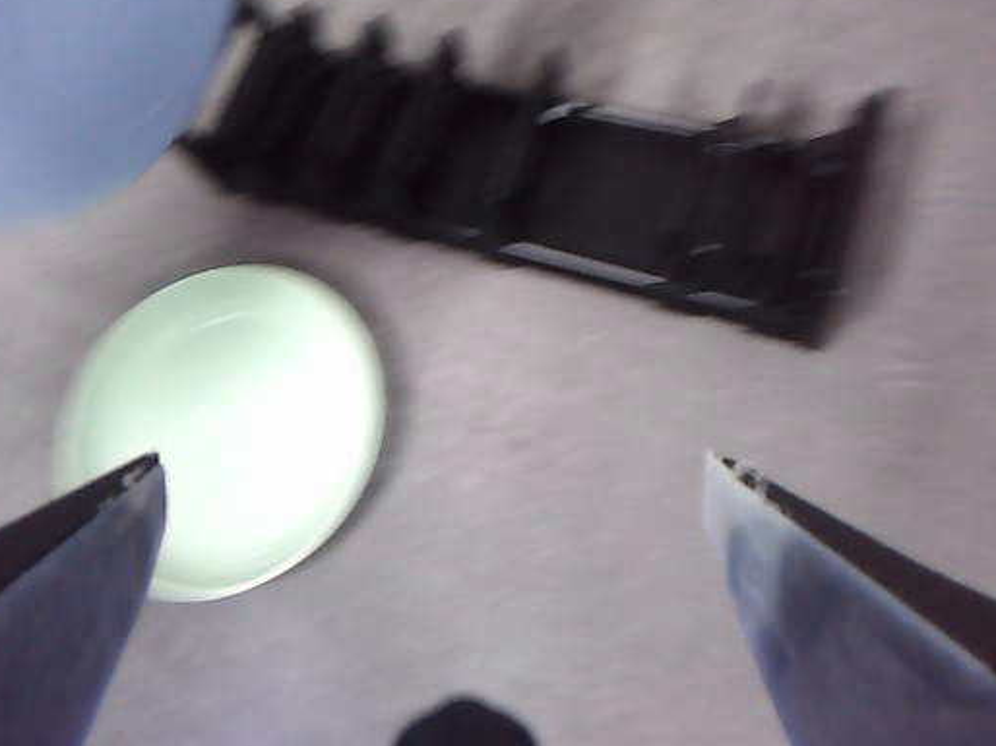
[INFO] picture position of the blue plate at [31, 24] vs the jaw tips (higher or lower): higher
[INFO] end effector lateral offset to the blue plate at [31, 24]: left: 13.7 cm
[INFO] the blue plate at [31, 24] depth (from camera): 28.7 cm
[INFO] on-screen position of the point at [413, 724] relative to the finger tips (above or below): below
